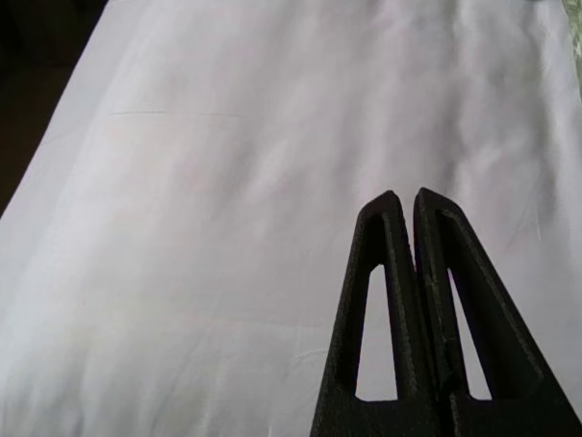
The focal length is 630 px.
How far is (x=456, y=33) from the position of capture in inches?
18.94

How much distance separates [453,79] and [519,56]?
0.212 ft

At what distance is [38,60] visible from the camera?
1512 mm

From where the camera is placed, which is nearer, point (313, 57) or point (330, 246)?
point (330, 246)

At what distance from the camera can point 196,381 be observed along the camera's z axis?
306 mm

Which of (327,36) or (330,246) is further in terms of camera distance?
(327,36)

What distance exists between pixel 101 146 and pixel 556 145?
0.292m

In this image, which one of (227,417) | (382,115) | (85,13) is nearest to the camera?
(227,417)

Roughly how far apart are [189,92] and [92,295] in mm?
159

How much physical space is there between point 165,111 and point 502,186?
0.221 m

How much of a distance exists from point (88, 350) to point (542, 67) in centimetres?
36.7

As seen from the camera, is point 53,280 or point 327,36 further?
point 327,36

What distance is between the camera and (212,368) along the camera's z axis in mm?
311

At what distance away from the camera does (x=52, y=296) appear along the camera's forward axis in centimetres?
33.5

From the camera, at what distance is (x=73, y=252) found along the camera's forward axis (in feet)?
1.151

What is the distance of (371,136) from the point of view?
406 mm

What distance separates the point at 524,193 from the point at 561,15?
205 millimetres

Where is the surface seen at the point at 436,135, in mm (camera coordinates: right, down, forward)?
(97, -55, 409)

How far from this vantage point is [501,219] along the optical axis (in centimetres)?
36.6

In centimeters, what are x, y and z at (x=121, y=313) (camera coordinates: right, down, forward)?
(-8.6, 4.9, 32.8)

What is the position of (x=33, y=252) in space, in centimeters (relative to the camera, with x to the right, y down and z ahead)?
(-13.9, 1.9, 35.4)

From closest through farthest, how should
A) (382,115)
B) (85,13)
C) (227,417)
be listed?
(227,417) → (382,115) → (85,13)

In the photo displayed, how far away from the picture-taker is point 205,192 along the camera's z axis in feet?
1.234
